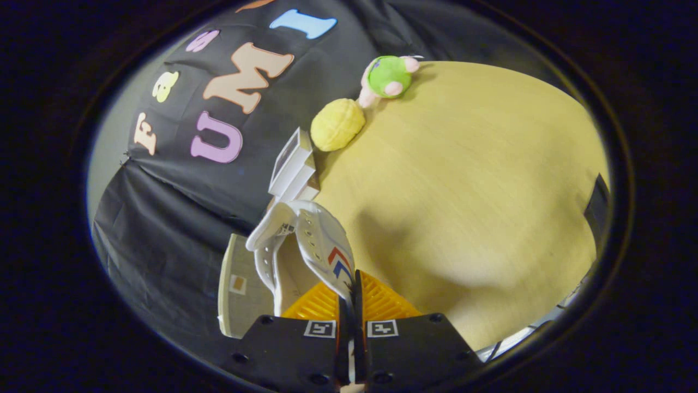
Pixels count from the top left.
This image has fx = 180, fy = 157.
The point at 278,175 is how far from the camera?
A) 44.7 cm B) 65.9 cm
A
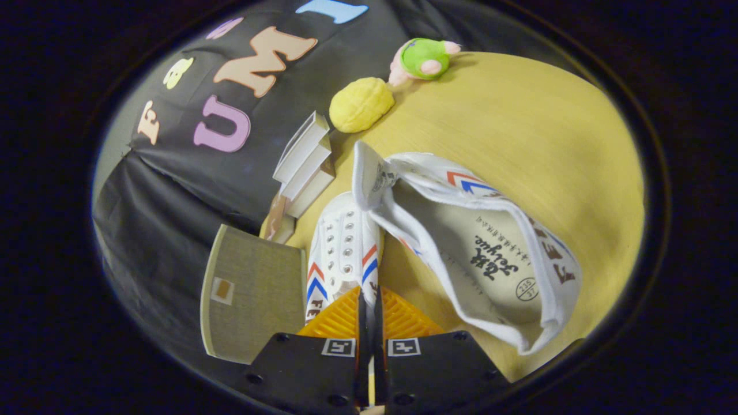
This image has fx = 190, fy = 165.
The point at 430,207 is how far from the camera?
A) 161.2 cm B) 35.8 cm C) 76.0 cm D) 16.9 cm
D
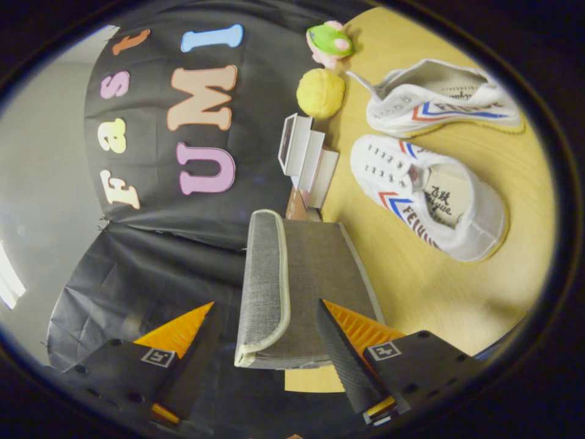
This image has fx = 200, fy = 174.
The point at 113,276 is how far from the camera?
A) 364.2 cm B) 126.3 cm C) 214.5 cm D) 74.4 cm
D
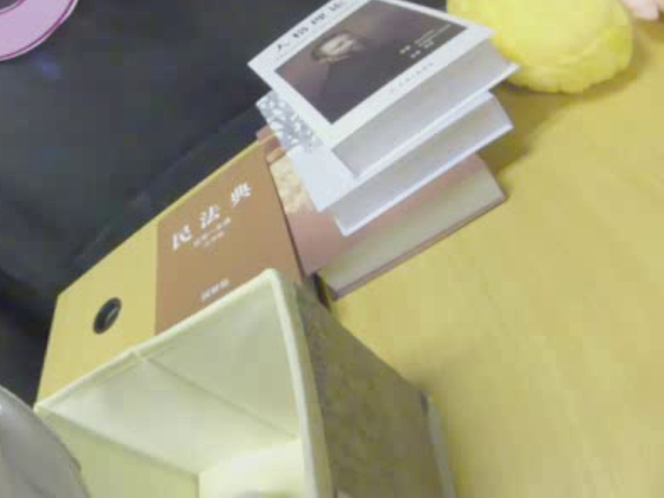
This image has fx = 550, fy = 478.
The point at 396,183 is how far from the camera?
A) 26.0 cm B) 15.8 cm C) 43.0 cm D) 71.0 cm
C
